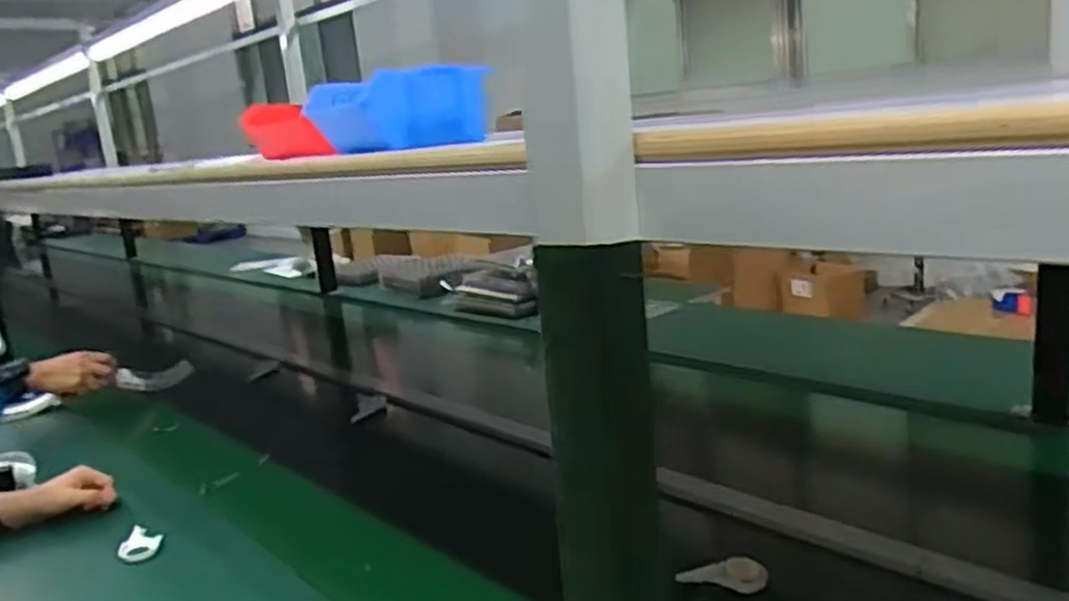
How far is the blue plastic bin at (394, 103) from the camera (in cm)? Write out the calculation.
Endpoints: (305, 116), (486, 98)
Real size ≈ 16.7 cm
Size in pixels = √((486 - 305)² + (116 - 98)²) = 182 px
Focal length ≈ 800 px
Depth = focal length × real size / size in pixels = 800 × 16.7 / 182 = 73.4 cm
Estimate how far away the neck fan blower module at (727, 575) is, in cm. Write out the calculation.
Endpoints: (678, 573), (764, 588)
Real size ≈ 8.8 cm
Size in pixels = √((764 - 678)² + (588 - 573)²) = 87 px
Depth = focal length × real size / size in pixels = 800 × 8.8 / 87 = 80.9 cm
